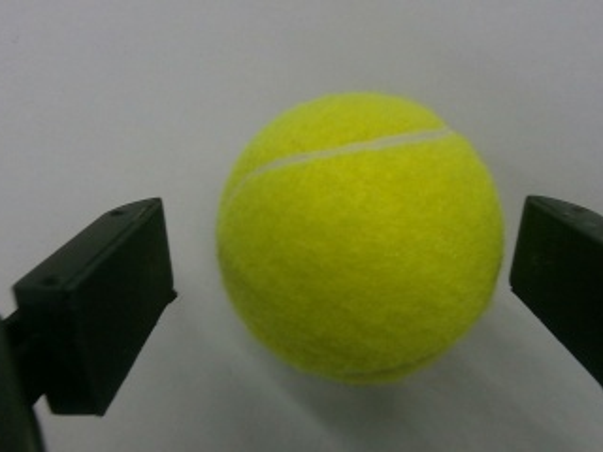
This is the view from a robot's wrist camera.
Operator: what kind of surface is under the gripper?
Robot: plain, light grey surface
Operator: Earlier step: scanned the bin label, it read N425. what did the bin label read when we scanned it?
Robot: N425
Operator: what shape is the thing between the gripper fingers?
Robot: round, a sphere
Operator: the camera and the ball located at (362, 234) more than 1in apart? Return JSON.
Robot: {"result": true}
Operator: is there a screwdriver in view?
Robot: No, there's no screwdriver in view.
